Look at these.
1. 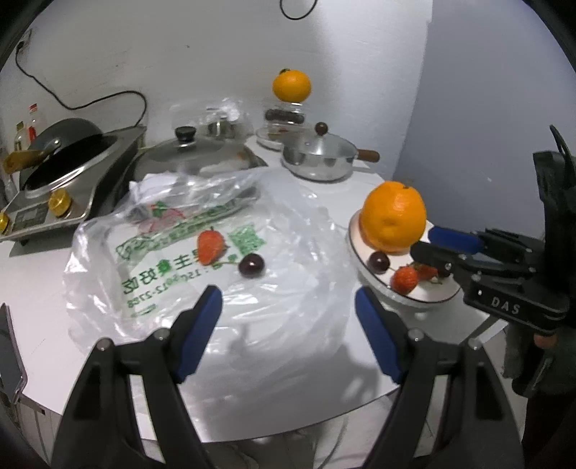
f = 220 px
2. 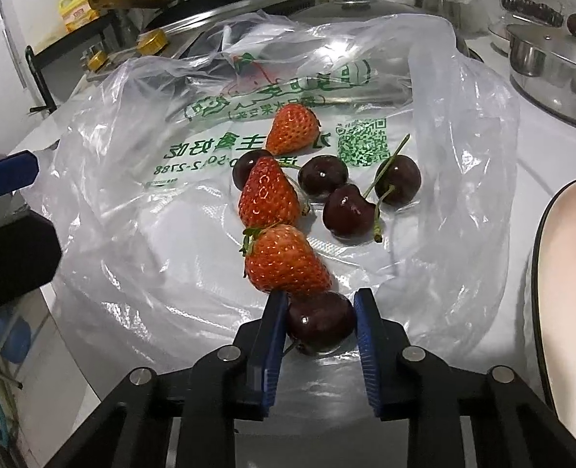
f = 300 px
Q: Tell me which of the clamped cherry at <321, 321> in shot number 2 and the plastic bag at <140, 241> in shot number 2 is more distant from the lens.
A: plastic bag
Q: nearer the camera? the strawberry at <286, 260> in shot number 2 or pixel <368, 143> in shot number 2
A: strawberry at <286, 260> in shot number 2
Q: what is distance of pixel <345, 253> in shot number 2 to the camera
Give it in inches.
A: 5.8
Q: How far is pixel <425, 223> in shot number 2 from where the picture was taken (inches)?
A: 5.2
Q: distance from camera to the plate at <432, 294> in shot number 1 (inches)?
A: 9.1
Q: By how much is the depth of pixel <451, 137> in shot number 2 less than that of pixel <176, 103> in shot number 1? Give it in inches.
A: 15.5
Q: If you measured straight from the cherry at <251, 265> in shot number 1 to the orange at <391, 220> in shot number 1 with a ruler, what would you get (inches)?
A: 6.8
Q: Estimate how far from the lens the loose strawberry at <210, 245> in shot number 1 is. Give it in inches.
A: 9.7
